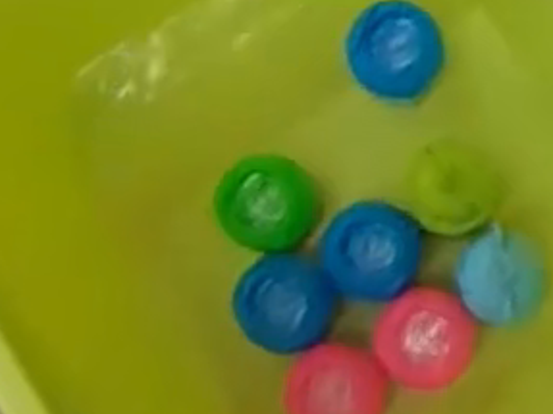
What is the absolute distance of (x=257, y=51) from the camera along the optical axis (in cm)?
83.8

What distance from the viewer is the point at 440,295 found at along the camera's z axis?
0.808m

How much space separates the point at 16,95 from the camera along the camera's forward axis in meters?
0.747

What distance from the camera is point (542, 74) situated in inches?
34.16

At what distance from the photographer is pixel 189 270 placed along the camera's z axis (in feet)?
2.780

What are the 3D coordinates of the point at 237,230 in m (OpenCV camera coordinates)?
(-0.026, 0.016, 0.844)

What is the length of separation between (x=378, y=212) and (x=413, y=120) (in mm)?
102

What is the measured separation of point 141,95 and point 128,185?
6.0 cm

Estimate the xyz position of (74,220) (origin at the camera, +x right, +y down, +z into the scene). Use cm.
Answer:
(-12.7, 0.9, 80.0)

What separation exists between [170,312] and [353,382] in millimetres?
134

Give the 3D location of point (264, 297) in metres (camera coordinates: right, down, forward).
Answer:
(-0.007, 0.062, 0.829)

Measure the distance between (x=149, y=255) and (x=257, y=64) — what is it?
0.488 ft

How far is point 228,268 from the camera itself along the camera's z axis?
0.853 meters

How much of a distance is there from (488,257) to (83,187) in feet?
0.858

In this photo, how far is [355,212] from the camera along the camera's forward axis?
821 mm

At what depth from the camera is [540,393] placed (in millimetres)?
808

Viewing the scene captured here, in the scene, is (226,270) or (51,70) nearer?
(51,70)

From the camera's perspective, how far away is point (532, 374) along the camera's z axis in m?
0.811

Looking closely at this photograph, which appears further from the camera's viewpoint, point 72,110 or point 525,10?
point 525,10

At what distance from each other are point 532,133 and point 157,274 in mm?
288
